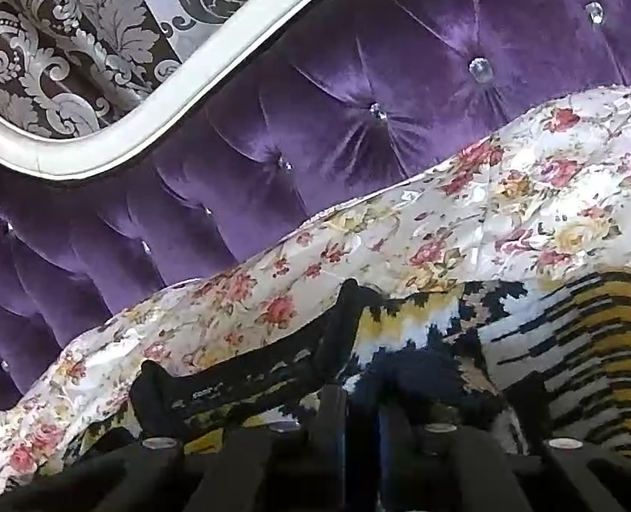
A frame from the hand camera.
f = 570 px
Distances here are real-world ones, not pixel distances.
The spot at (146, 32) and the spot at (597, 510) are 51.5 cm apart.
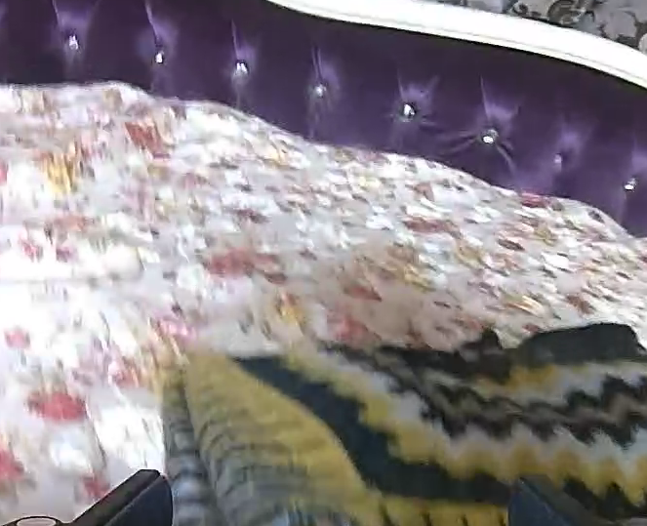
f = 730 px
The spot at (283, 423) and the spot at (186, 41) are 59.8 cm apart.
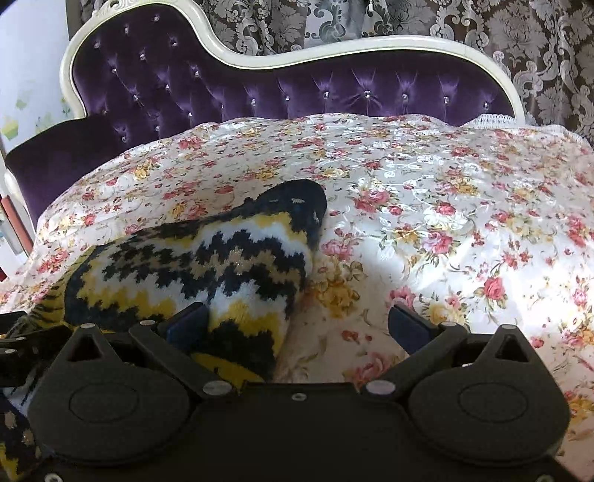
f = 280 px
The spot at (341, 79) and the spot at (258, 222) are 51.3 cm apart.
